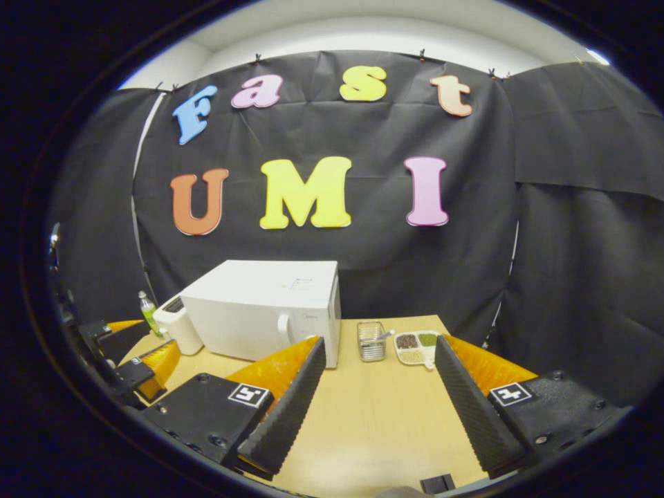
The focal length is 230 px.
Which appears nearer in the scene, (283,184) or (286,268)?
(286,268)

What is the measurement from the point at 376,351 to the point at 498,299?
29.68 inches

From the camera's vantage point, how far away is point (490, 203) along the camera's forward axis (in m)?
0.746

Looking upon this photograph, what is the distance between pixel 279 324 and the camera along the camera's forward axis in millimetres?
462

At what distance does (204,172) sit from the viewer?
2.603 feet

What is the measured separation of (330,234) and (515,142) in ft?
3.218

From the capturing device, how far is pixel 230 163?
2.587 ft

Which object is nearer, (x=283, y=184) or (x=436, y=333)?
(x=436, y=333)

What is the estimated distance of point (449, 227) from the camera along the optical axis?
0.800m

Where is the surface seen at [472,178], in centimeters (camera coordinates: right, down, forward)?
(56.9, -34.8, 74.3)

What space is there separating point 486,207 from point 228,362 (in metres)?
1.174

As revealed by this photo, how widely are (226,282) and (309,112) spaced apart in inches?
30.79

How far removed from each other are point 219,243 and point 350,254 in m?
0.583

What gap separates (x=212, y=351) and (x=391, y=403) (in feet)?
1.833

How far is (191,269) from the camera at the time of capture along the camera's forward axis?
3.073 feet

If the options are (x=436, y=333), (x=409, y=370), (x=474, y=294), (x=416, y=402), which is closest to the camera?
(x=416, y=402)

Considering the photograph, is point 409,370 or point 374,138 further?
point 374,138

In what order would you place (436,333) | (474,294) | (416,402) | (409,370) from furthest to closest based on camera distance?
(474,294) > (436,333) > (409,370) > (416,402)

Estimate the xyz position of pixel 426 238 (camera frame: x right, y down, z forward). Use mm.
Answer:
(375, -48, 823)

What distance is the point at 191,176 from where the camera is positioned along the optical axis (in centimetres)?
78.2

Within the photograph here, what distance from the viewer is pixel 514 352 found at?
0.674m

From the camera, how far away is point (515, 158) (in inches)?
25.71

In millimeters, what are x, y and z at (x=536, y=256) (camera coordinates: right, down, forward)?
(833, 30, 620)
